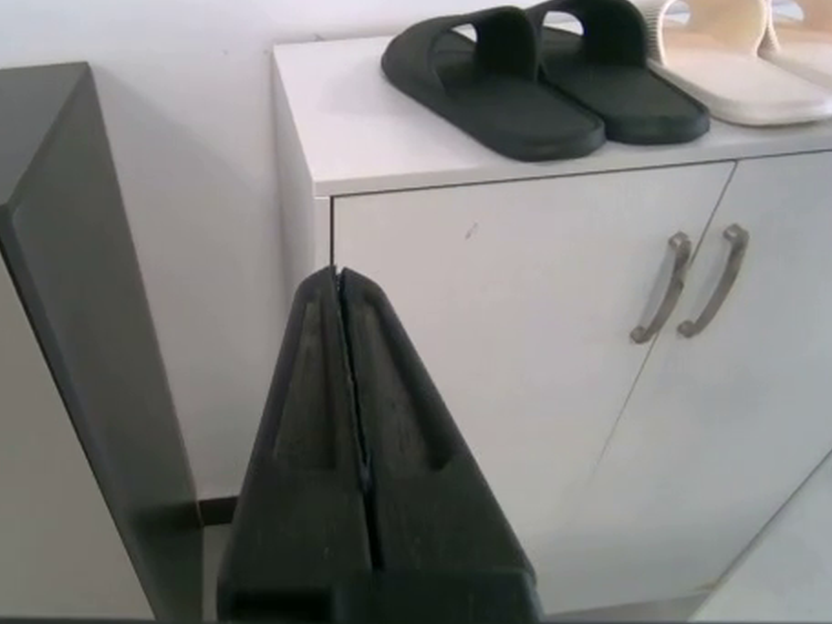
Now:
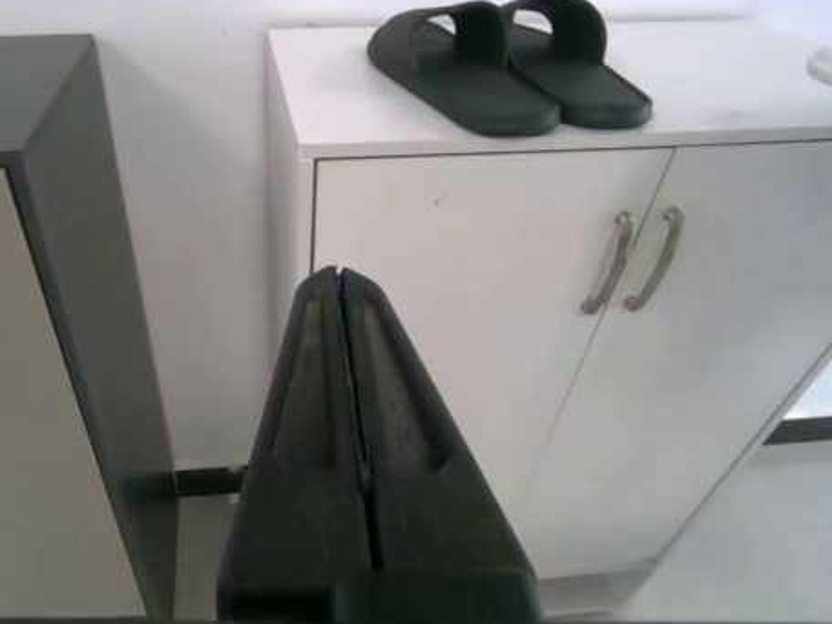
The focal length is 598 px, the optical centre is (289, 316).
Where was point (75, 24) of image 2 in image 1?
[69, 52]
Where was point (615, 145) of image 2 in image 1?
[669, 161]
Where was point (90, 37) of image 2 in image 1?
[85, 65]
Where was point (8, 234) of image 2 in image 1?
out of view
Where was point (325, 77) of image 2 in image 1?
[337, 98]
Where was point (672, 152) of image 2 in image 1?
[733, 165]
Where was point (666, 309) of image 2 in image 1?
[726, 332]
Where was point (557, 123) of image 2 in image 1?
[602, 141]
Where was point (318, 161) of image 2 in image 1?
[334, 198]
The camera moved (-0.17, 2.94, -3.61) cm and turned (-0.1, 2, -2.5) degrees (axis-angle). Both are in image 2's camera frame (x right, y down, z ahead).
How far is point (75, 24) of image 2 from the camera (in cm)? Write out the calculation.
In image 1: (69, 52)
Lens distortion: small
Without the rotation = (69, 52) rotated by (0.1, -2, 2.5) degrees = (57, 37)
Shift in x = 57 - 75 = -18 px
Pixels from centre = 57 - 289 = -232 px
Depth = (focal length * move right - pixels from centre * move ahead) / shift = (598 * (-0.17) - (-232) * (-3.61)) / (-18) = (-101.66 - 837.52) / (-18) = -939.18 / (-18) = 52.2 cm
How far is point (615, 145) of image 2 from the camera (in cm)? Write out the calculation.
In image 1: (669, 161)
Lens distortion: small
Without the rotation = (669, 161) rotated by (0.1, -2, 2.5) degrees = (647, 179)
Shift in y = 179 - 145 = 34 px
Pixels from centre = 179 - 316 = -137 px
Depth = (focal length * move down - pixels from centre * move ahead) / shift = (598 * 2.94 - (-137) * (-3.61)) / 34 = (1758.12 - 494.57) / 34 = 1263.55 / 34 = 37.2 cm
